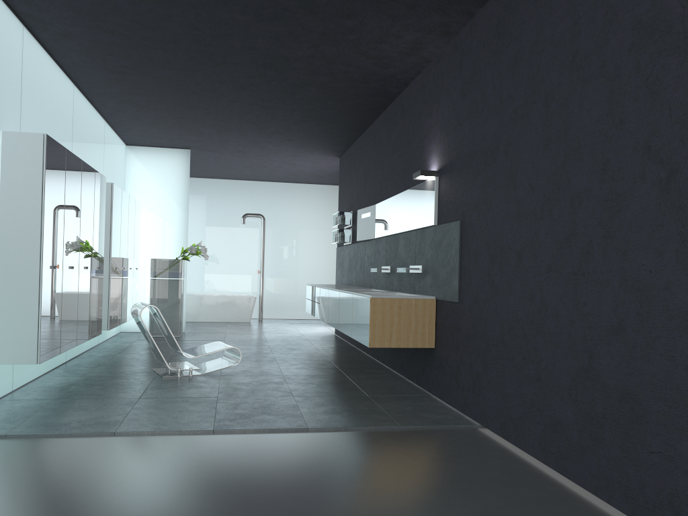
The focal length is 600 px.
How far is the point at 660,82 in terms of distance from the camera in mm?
3138

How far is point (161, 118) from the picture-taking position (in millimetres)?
9847

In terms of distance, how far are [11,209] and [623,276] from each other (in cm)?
530

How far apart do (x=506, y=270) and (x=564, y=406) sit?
127 centimetres

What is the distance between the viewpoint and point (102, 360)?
8.33m

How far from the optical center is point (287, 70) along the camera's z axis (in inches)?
289

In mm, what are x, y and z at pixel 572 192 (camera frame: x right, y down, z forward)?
(1508, -517, 3927)

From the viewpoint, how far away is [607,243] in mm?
3553

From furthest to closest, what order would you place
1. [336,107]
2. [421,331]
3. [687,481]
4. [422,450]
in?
1. [336,107]
2. [421,331]
3. [422,450]
4. [687,481]

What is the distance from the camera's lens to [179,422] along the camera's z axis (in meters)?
5.09

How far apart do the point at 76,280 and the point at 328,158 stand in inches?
278

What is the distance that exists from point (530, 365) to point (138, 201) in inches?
381

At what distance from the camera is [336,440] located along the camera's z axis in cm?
473

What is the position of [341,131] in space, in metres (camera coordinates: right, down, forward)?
(-0.04, -2.44, 10.39)

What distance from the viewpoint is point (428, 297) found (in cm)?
646

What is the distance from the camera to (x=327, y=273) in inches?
655

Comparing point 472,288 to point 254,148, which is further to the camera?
point 254,148

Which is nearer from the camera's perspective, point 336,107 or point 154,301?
point 336,107

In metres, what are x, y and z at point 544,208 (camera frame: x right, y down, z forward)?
(1.44, -0.45, 4.28)

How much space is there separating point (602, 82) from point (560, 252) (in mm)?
1117

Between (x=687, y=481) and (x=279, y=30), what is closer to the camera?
(x=687, y=481)

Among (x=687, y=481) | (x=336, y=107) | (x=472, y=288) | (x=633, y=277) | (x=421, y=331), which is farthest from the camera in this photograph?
(x=336, y=107)

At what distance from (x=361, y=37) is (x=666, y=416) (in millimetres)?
4755
